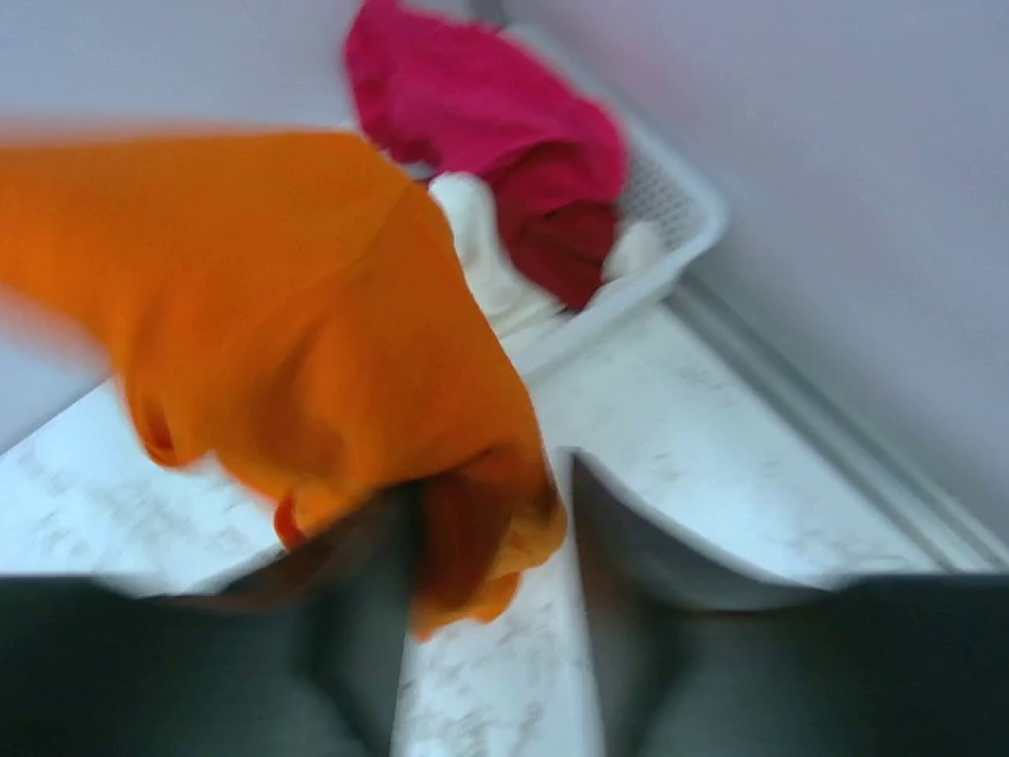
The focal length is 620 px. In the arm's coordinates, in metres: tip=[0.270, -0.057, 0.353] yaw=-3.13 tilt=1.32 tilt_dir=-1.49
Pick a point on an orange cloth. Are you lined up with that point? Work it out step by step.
Orange cloth: at (300, 300)
Spot straight below the gripper: (493, 466)
Error right in the picture: about -0.017 m
Error up in the picture: about 0.013 m
Picture right, in the arm's axes = (cos(yaw), sin(yaw)) = (cos(-3.13), sin(-3.13)) = (-1.000, -0.012)
Picture up, in the arm's axes = (-sin(yaw), cos(yaw)) = (0.012, -1.000)
Move = error right * picture right + error up * picture up = -0.017 * (-1.000, -0.012) + 0.013 * (0.012, -1.000) = (0.017, -0.013) m
Target = tip + move = (0.270, -0.057) + (0.017, -0.013) = (0.287, -0.070) m
Length of the move = sqrt(0.017^2 + (-0.013)^2) = 0.021 m
Lined up (within 0.02 m)? 0.021 >= 0.02, so no
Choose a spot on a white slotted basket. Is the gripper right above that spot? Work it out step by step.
White slotted basket: at (678, 199)
Spot straight below the gripper: (493, 466)
Error right in the picture: about 0.080 m
Error up in the picture: about 0.292 m
Picture right, in the arm's axes = (cos(yaw), sin(yaw)) = (cos(-3.13), sin(-3.13)) = (-1.000, -0.012)
Picture up, in the arm's axes = (-sin(yaw), cos(yaw)) = (0.012, -1.000)
Move = error right * picture right + error up * picture up = 0.080 * (-1.000, -0.012) + 0.292 * (0.012, -1.000) = (-0.076, -0.293) m
Target = tip + move = (0.270, -0.057) + (-0.076, -0.293) = (0.194, -0.350) m
Length of the move = sqrt((-0.076)^2 + (-0.293)^2) = 0.303 m
Lined up (within 0.02 m)? 0.303 >= 0.02, so no
